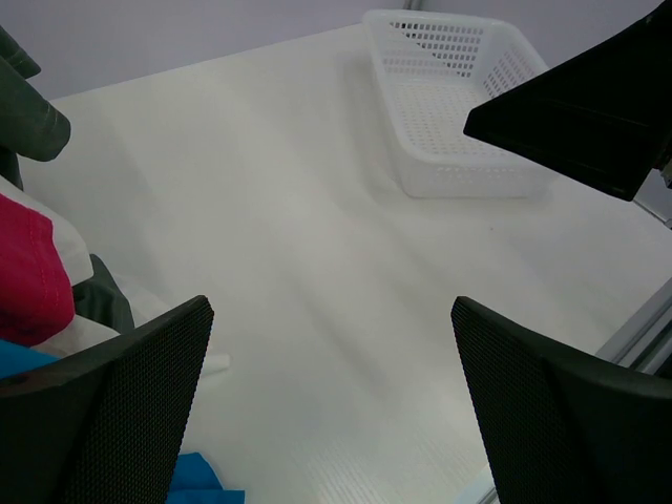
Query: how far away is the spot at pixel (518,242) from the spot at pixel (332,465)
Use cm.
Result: 36 cm.
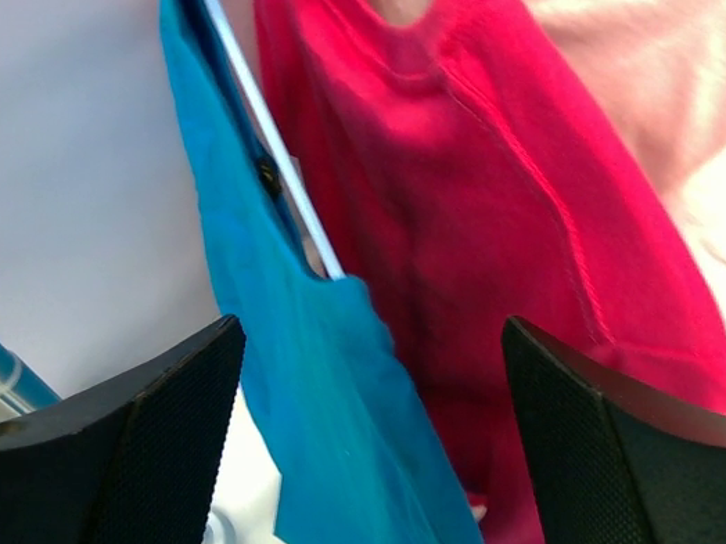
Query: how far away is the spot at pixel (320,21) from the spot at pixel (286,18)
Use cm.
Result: 6 cm.
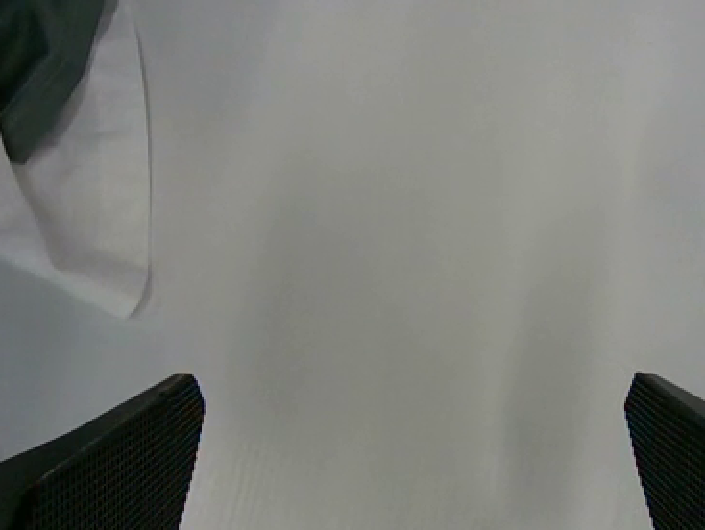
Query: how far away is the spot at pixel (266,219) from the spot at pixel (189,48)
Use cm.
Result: 10 cm.
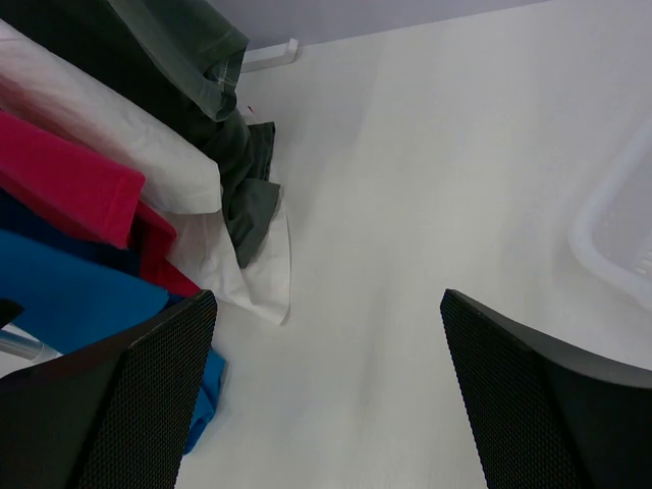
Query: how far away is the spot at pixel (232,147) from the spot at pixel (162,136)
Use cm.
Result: 14 cm.
